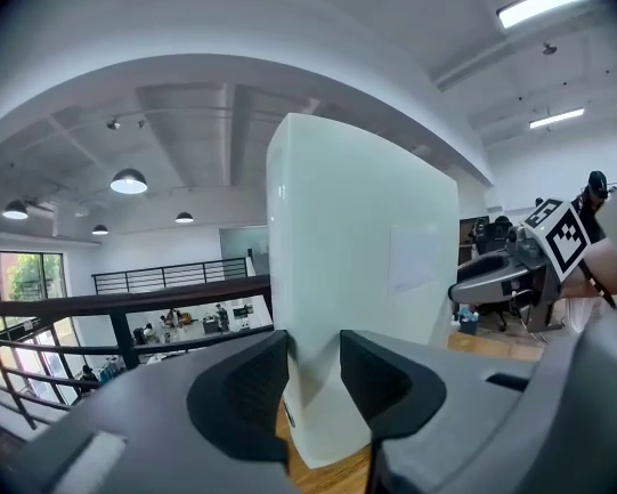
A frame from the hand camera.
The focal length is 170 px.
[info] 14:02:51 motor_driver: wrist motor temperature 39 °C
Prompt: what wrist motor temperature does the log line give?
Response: the log line gives a wrist motor temperature of 39 °C.

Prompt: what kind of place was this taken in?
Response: an upper level of an open indoor workspace

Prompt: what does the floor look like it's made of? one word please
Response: wood

Prompt: Find the distance between the surface at (346, 318) and the camera. Use cm. Format: JSON
Response: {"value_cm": 11}

Prompt: Is the box located at (354, 245) set back farther from the camera than the surface at (220, 324)? Format: JSON
Response: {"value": false}

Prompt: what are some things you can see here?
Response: gripper jaws, a white boxy object, railings, hanging lamps, a black and white marker, a person

